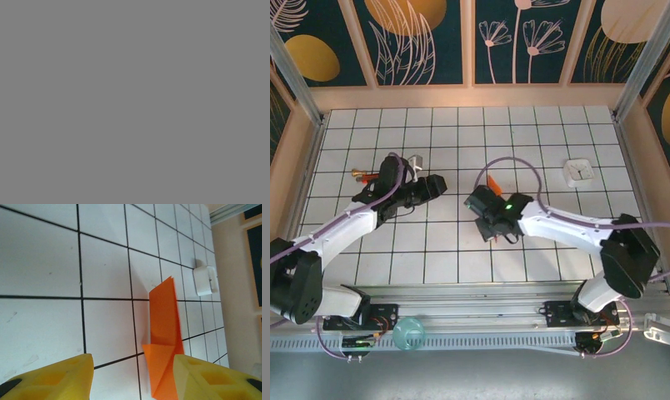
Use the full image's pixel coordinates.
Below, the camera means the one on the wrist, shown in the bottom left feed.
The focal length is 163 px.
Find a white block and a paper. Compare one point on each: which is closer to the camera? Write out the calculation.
White block: at (203, 281), depth ≈ 47.4 cm
Paper: at (164, 327), depth ≈ 27.3 cm
Depths: 27.3 < 47.4
Closer: paper
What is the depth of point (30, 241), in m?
0.192
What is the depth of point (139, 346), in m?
0.296
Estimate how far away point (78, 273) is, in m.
0.230
